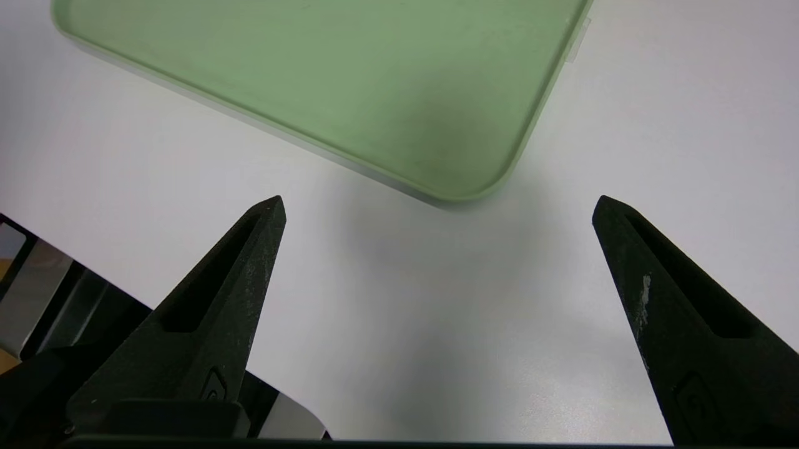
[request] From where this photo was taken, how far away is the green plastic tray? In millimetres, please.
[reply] 252 millimeters
